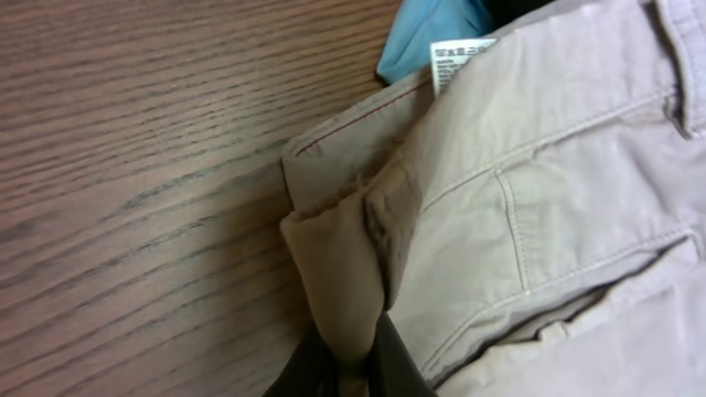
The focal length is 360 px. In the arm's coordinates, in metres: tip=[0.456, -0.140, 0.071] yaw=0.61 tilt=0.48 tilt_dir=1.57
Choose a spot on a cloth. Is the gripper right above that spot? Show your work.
Cloth: at (527, 194)
Spot straight below the gripper: (349, 328)
Error right in the picture ≈ 0.100 m
Error up in the picture ≈ 0.034 m
Picture right, in the arm's axes = (cos(yaw), sin(yaw)) = (cos(0.61), sin(0.61)) = (0.820, 0.573)
Picture up, in the arm's axes = (-sin(yaw), cos(yaw)) = (-0.573, 0.820)
Move = error right × picture right + error up × picture up = 0.100 × (0.820, 0.573) + 0.034 × (-0.573, 0.820) = (0.063, 0.085) m
New position = tip + move = (0.456, -0.140) + (0.063, 0.085) = (0.519, -0.055) m
Length of the move = √(0.063² + 0.085²) = 0.106 m
Lined up (within 0.02 m)? 0.106 ≥ 0.02, so no
